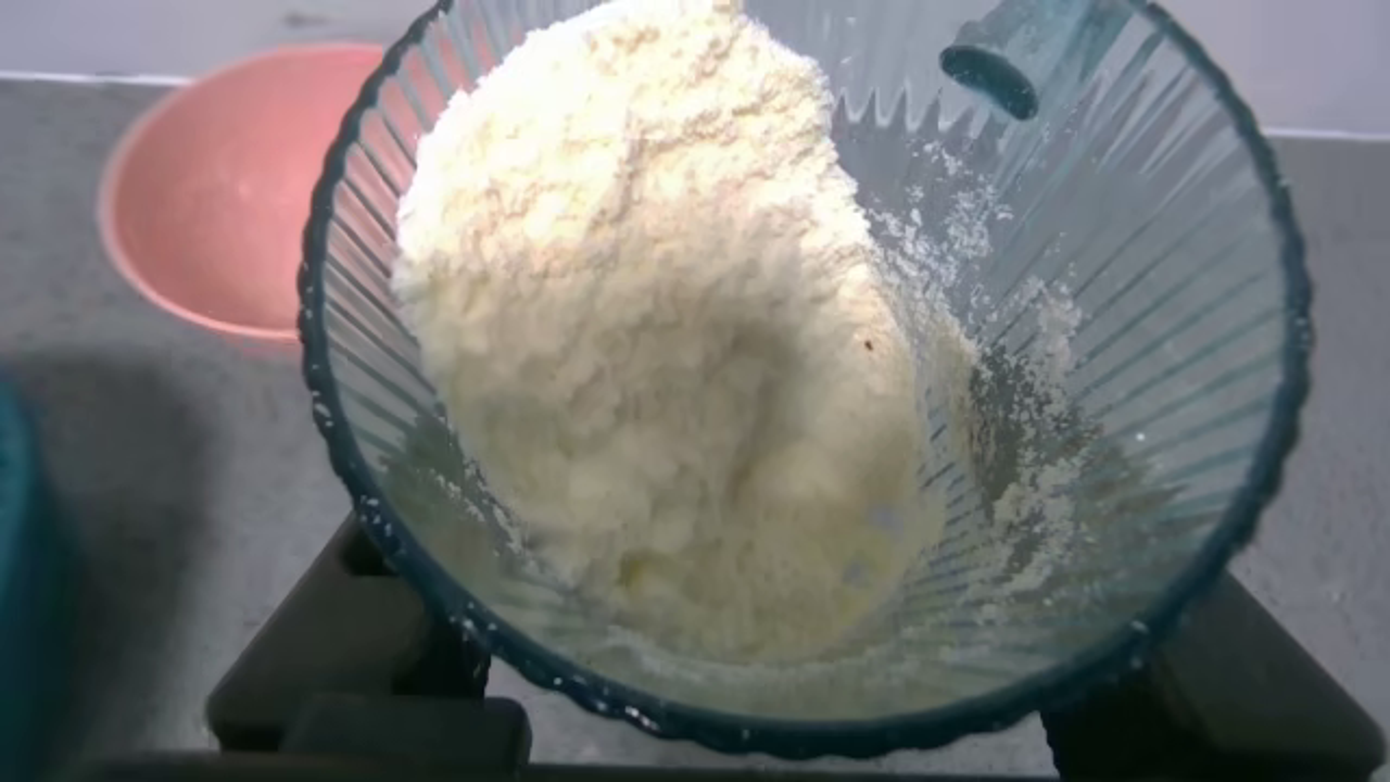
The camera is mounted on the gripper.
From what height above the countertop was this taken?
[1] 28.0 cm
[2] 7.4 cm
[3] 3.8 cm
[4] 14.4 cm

1

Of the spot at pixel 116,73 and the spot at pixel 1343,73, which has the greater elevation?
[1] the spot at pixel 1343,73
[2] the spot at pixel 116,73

1

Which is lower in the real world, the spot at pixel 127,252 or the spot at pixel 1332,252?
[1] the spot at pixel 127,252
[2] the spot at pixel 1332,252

2

